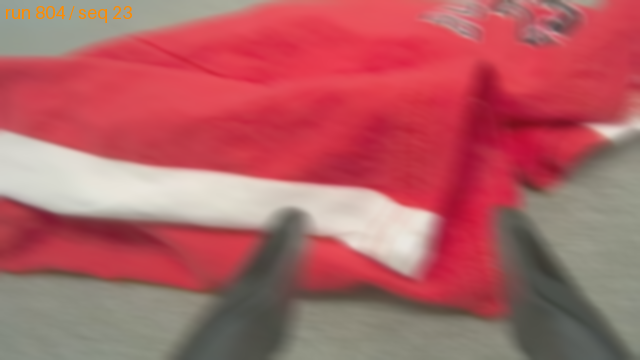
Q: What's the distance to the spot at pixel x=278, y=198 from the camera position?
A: Approx. 6.3 inches.
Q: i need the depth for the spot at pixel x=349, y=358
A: Approx. 5.7 inches.
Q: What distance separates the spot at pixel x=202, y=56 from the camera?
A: Approx. 8.5 inches.
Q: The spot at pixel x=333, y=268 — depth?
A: Approx. 5.9 inches.
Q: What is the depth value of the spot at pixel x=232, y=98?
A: Approx. 6.7 inches.
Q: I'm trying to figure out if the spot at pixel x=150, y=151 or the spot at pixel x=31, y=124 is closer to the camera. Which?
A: The spot at pixel x=150, y=151.
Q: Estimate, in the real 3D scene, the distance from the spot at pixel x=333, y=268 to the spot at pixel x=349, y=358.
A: Approx. 1.1 inches.
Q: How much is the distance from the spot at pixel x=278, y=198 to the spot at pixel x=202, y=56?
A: Approx. 3.6 inches.
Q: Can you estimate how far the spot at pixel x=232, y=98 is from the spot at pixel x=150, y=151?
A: Approx. 1.6 inches.
